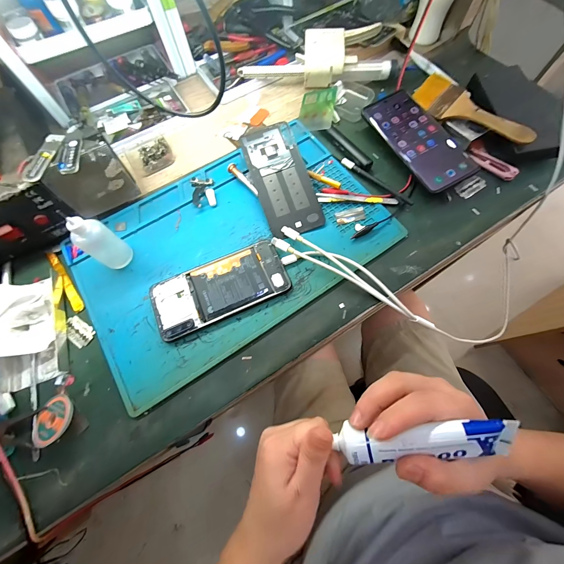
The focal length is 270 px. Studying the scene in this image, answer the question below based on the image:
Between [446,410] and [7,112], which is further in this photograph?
[7,112]

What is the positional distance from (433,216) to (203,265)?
11.74 inches

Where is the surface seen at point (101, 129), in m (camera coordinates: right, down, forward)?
(-0.287, -0.243, 0.421)

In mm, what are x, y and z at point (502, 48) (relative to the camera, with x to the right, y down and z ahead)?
(753, -797, 905)

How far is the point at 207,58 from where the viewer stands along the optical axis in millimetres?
452

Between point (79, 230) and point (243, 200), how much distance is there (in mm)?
188

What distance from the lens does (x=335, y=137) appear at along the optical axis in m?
0.385

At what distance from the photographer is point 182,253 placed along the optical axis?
0.338 meters

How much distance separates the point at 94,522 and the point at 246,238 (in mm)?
1084

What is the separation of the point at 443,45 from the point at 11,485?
821mm

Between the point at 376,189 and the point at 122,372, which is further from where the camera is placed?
the point at 376,189

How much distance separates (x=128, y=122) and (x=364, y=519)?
628mm

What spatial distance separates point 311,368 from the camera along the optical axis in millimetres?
478

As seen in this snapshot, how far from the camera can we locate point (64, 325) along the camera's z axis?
1.002 feet

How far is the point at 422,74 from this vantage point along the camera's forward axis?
1.449ft

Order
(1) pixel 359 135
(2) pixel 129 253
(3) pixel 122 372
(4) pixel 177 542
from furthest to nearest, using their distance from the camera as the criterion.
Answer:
(4) pixel 177 542, (1) pixel 359 135, (2) pixel 129 253, (3) pixel 122 372

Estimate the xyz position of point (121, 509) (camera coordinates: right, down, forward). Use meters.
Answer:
(-0.512, 0.726, 0.844)

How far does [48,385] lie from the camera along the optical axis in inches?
11.38

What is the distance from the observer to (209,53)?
1.481ft

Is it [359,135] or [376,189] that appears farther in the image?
[359,135]

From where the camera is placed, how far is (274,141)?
0.355 meters

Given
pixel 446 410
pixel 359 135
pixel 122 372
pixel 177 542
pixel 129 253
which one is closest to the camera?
pixel 446 410

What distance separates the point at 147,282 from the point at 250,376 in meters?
0.170
